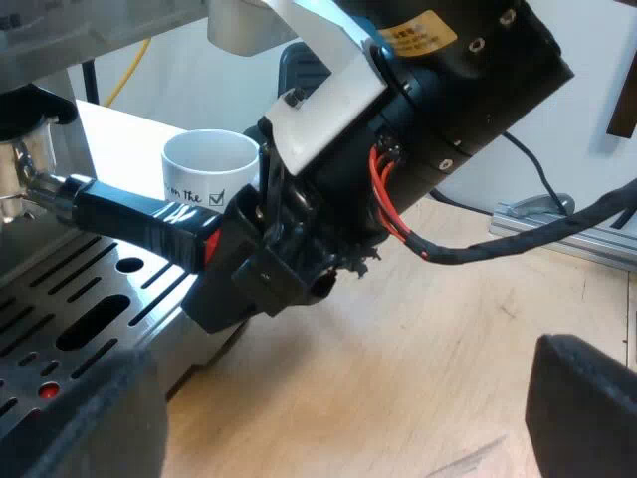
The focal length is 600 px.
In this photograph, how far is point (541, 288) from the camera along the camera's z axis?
1.774ft

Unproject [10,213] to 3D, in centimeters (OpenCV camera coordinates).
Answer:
(-16.3, -2.1, 31.4)

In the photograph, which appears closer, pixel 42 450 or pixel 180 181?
pixel 42 450

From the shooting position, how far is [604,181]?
1.336m

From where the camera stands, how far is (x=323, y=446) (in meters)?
0.381

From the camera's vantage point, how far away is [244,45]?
25.1cm

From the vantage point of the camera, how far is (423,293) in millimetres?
520

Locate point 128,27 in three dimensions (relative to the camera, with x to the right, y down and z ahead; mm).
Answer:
(-90, -104, 278)

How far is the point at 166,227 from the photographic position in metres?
0.284

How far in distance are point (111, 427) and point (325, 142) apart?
154 mm

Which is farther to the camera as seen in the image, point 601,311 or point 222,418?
point 601,311

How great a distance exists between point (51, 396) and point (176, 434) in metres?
0.083

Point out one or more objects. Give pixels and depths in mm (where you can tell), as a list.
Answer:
- espresso machine (31, 110): 309 mm
- slotted steel drip tray (70, 299): 392 mm
- holder (45, 188): 305 mm
- metal rail (587, 245): 578 mm
- white mug (204, 164)
- bare wooden desk (427, 329): 481 mm

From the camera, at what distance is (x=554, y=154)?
53.32 inches

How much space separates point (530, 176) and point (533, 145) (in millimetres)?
84

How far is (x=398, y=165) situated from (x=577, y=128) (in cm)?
121.3

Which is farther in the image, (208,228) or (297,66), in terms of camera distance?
(297,66)

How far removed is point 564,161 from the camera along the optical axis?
135.3cm
